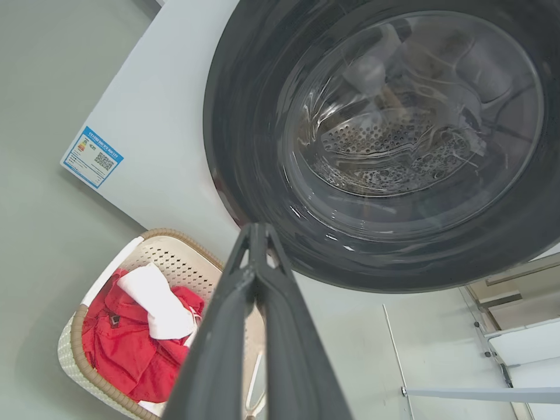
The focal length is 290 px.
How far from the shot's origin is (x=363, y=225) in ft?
1.545

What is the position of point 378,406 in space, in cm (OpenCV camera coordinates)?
(38.3, 76.0, 108.8)

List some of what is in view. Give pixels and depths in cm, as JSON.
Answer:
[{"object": "basket", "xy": [173, 260], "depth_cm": 46.8}]

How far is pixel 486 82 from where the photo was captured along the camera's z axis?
326 millimetres

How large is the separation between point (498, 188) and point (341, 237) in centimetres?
21.2

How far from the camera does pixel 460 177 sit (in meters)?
0.408

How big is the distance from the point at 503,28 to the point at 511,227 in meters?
0.247

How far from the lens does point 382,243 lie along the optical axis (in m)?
0.468

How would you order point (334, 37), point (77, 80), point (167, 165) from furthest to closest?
point (77, 80) > point (167, 165) > point (334, 37)

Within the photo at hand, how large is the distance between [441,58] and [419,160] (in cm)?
13.3

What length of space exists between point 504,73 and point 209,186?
37.8 centimetres

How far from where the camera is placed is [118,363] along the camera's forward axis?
1.204 feet

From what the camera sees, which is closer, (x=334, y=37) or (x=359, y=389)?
(x=334, y=37)

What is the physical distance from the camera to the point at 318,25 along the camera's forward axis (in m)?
0.294

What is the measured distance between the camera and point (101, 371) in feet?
1.181

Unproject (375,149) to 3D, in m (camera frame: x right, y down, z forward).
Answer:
(0.133, -0.085, 0.417)

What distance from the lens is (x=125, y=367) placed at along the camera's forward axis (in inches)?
14.49

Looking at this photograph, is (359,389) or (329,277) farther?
(359,389)
